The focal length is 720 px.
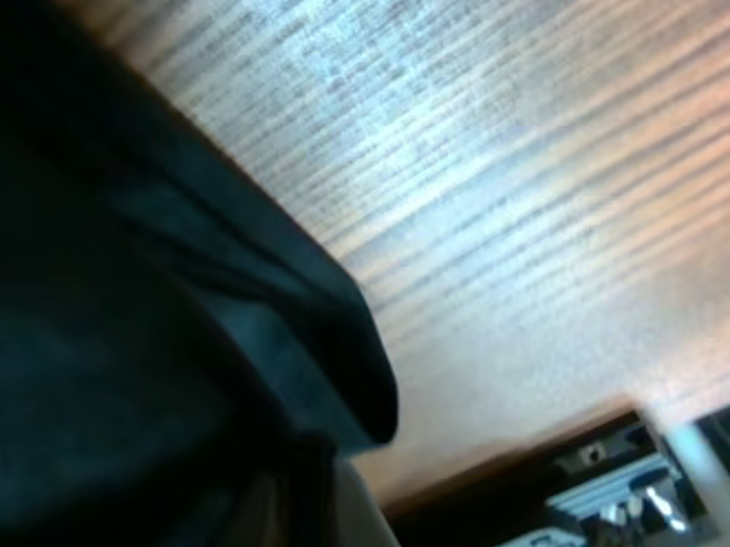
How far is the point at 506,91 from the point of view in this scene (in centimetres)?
12.4

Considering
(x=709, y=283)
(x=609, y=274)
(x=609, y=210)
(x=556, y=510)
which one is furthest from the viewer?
(x=556, y=510)

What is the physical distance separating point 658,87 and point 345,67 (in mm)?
63

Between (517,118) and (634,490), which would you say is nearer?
(517,118)

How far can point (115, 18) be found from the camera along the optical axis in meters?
0.089

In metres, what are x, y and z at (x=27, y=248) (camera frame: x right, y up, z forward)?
(-0.056, 0.004, 0.113)

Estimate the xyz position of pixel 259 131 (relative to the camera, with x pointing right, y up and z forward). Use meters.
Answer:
(-0.017, 0.023, 0.113)

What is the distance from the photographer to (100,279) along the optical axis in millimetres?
124

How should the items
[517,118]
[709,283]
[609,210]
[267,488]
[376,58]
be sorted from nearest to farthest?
1. [267,488]
2. [376,58]
3. [517,118]
4. [609,210]
5. [709,283]

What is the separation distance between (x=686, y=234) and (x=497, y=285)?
2.01 inches

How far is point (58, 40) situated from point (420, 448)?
8.23 inches

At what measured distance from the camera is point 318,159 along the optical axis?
0.123 m

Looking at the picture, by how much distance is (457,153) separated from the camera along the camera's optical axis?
0.439ft

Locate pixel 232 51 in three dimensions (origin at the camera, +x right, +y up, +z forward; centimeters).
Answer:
(-1.9, 3.2, 9.9)

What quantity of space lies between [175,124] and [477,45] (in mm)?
49

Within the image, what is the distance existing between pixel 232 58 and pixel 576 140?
73 millimetres

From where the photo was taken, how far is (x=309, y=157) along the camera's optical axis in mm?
122

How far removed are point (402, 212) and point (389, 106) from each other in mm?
30

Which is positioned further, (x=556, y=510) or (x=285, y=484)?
(x=556, y=510)

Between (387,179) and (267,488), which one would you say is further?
(387,179)

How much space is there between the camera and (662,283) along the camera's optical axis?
210 millimetres

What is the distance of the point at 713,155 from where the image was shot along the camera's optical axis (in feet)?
0.529

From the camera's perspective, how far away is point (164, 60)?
9.7 cm
